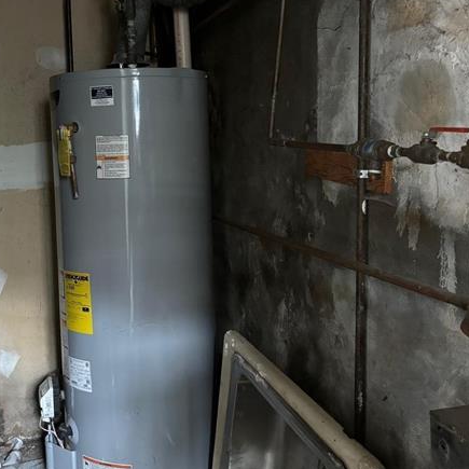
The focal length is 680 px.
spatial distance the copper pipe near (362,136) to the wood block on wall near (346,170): 0.12 m
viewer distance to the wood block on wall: 2.00 m
